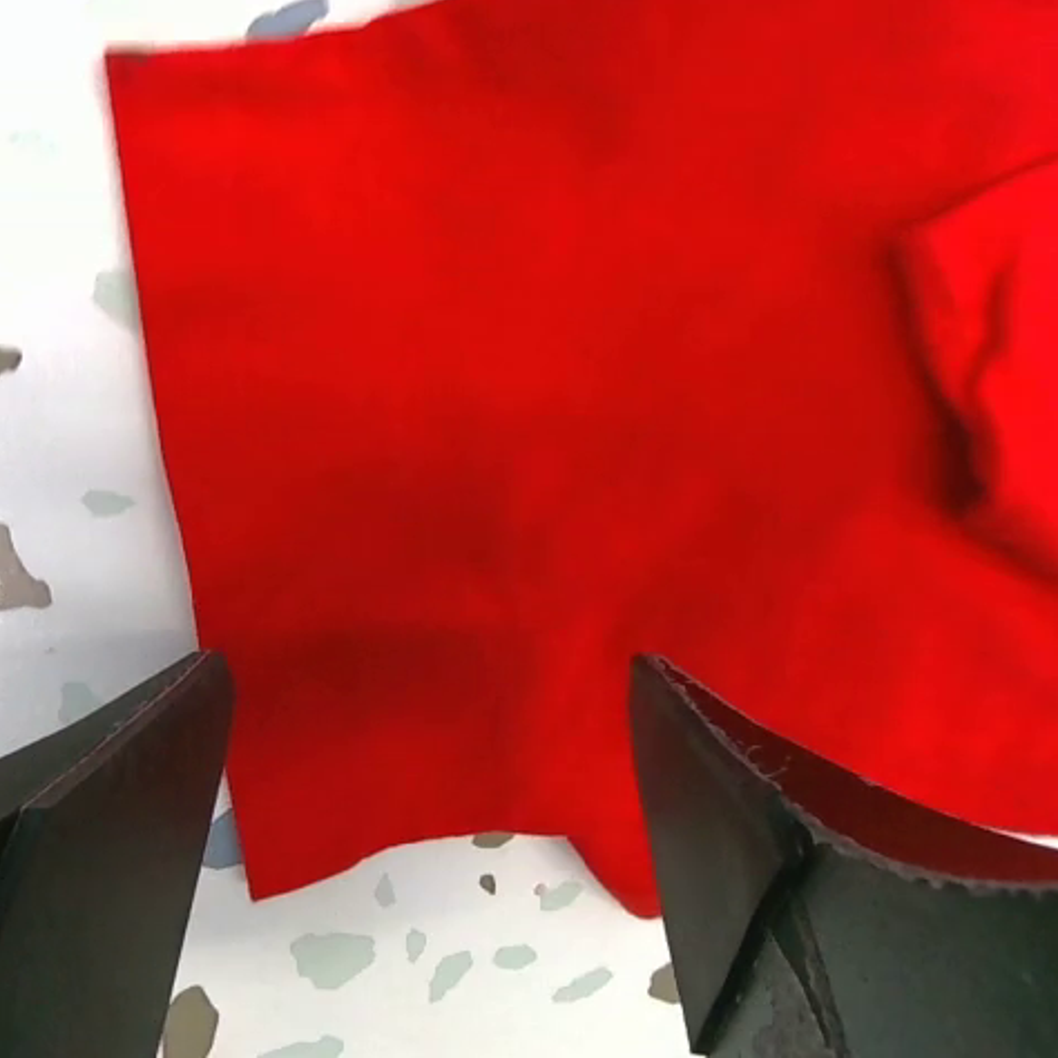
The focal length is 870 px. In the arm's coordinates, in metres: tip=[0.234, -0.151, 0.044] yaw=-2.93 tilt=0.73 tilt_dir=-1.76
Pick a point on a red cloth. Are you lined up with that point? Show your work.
Red cloth: at (541, 389)
Going straight down, the gripper lands at: (379, 622)
Error right in the picture ≈ 0.032 m
Error up in the picture ≈ 0.047 m
Picture right, in the arm's axes = (cos(yaw), sin(yaw)) = (cos(-2.93), sin(-2.93)) = (-0.978, -0.210)
Picture up, in the arm's axes = (-sin(yaw), cos(yaw)) = (0.210, -0.978)
Move = error right × picture right + error up × picture up = 0.032 × (-0.978, -0.210) + 0.047 × (0.210, -0.978) = (-0.021, -0.053) m
New position = tip + move = (0.234, -0.151) + (-0.021, -0.053) = (0.213, -0.204) m
Distance to move = √((-0.021)² + (-0.053)²) = 0.057 m
Lined up (within 0.02 m)? 0.057 ≥ 0.02, so no
